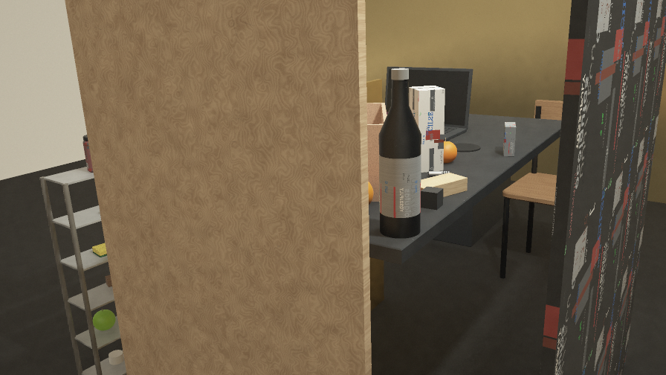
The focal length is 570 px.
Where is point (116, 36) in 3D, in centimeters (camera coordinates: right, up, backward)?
(-39.7, 27.6, -104.1)

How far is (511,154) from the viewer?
5.154ft

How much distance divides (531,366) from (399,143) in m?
1.552

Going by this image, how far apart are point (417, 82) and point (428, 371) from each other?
1.085 metres

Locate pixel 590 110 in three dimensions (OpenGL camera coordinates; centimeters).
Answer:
(37.9, 11.3, -83.6)

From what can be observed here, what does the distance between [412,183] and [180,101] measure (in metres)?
0.431

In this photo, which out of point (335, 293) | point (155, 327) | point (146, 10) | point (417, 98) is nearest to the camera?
point (335, 293)

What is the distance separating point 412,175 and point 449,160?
53.1 centimetres

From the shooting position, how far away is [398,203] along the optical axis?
1019 mm

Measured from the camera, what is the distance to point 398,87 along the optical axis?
3.219 ft

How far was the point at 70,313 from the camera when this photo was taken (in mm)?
2148

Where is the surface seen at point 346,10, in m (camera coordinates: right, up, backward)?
(0.018, 0.237, -0.761)

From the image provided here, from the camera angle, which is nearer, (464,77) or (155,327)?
(155,327)

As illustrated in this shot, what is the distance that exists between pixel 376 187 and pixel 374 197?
2.4cm

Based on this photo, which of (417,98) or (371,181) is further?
(417,98)

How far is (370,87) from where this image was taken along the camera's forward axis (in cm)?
234.0

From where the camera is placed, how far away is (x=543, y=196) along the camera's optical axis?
267.5 centimetres

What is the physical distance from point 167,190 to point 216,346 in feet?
1.058

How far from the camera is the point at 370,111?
1.477m

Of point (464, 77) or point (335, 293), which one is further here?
point (464, 77)

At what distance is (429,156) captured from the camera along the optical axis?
1440mm

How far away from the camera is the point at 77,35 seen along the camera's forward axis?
3.625ft

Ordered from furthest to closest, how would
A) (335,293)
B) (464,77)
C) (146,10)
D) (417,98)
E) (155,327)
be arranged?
(464,77), (417,98), (155,327), (146,10), (335,293)
